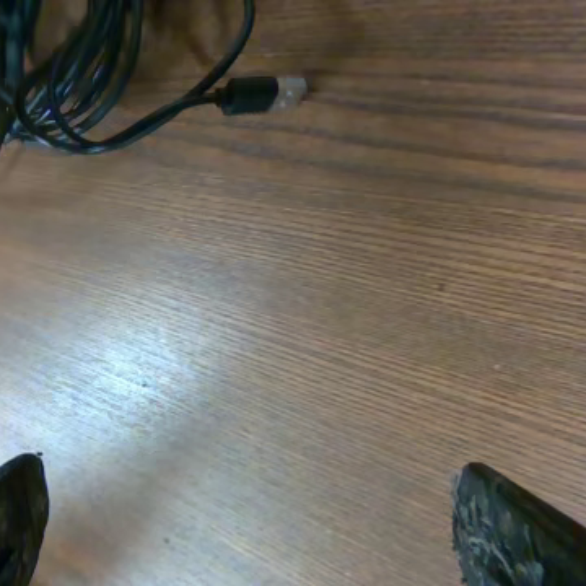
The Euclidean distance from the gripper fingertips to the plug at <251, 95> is 13.4 cm.
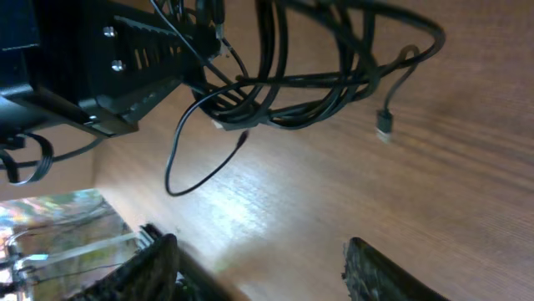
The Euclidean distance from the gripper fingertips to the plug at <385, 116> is 21.6 cm.
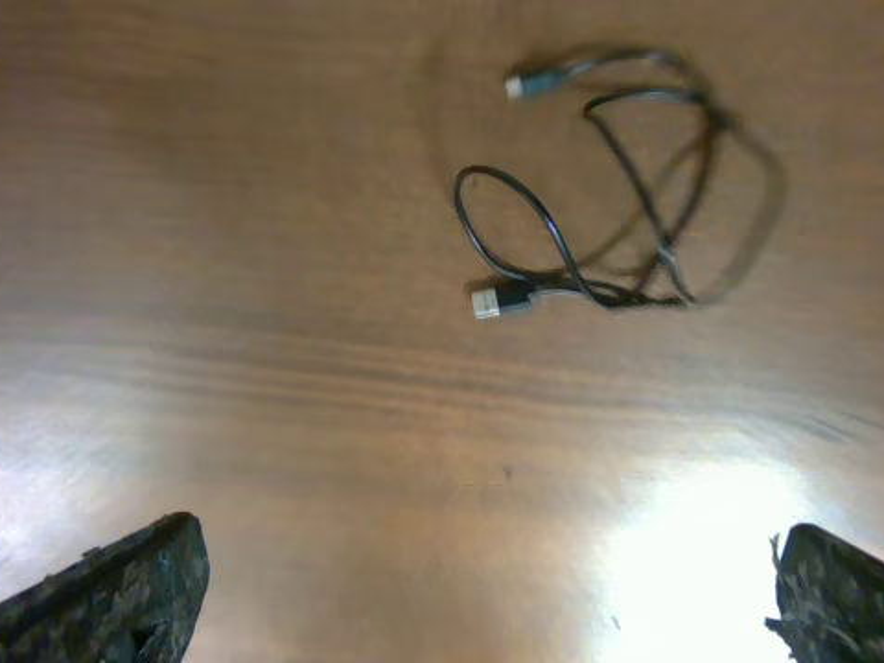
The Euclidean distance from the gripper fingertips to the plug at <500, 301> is 21.1 cm.
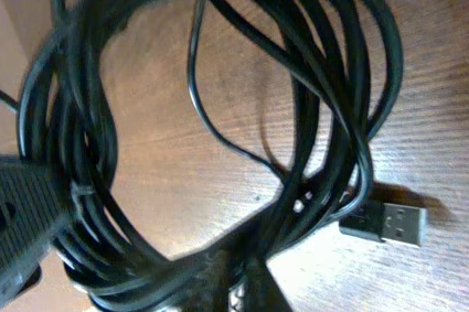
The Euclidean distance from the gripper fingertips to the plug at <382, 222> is 5.8 cm.
